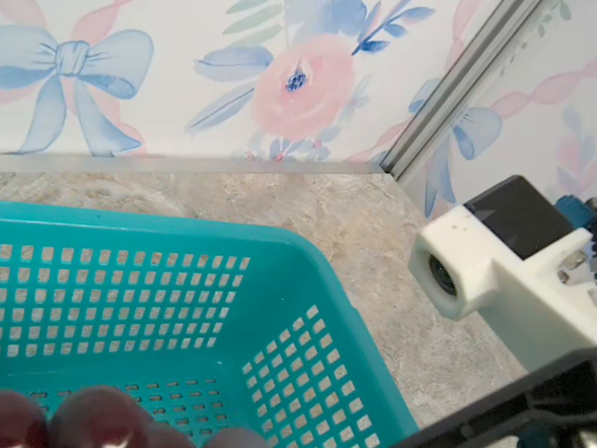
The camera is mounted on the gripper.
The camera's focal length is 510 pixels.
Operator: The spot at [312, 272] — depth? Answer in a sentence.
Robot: The camera is 33.8 centimetres from the spot at [312, 272].
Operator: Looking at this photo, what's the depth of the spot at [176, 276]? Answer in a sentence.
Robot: The camera is 30.9 centimetres from the spot at [176, 276].
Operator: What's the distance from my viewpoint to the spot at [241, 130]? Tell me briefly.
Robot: Depth: 58.0 centimetres.
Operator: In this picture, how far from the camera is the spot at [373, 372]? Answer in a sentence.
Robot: It's 29.9 centimetres away.
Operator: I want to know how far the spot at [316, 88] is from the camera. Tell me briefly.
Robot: Roughly 60.8 centimetres from the viewpoint.
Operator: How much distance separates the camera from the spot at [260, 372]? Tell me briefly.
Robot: Maybe 35.3 centimetres.
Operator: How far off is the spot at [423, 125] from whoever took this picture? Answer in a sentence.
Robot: Its depth is about 75.7 centimetres.
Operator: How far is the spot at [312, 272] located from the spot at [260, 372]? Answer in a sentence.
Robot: My estimate is 7.8 centimetres.
